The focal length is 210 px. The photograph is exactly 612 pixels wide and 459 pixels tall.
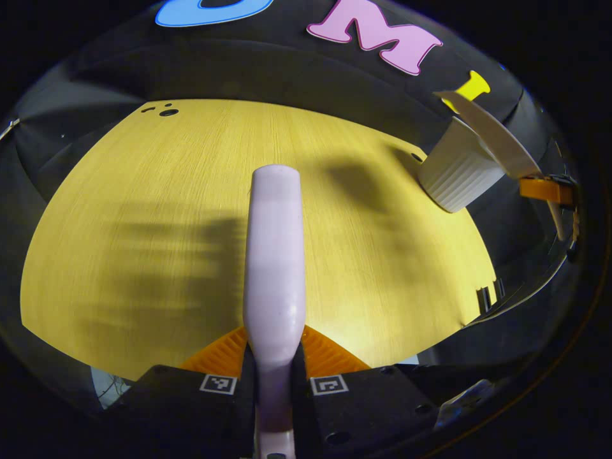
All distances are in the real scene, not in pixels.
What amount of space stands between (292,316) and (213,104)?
0.571 m

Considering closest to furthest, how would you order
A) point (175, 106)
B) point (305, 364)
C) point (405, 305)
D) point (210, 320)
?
point (305, 364) → point (210, 320) → point (405, 305) → point (175, 106)

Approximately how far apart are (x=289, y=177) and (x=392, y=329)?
9.79 inches

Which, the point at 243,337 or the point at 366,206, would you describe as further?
the point at 366,206

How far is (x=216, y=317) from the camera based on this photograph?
0.560 ft

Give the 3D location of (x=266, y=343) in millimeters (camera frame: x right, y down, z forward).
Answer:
(-18, 68, 91)

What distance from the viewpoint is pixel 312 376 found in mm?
73

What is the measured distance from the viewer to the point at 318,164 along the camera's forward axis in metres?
0.359

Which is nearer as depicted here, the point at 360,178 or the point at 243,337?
the point at 243,337

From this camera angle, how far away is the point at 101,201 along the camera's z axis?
0.180 m

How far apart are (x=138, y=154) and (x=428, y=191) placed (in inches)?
25.59

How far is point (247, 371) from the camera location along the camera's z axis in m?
0.074

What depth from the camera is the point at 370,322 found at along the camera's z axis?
0.731 ft

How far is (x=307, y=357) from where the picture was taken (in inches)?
3.56

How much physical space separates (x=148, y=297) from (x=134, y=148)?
315 mm

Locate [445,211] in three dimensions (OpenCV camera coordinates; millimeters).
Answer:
(376, -55, 451)

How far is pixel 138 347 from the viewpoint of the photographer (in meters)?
0.118

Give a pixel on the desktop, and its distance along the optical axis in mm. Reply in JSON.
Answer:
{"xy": [132, 192], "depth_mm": 208}
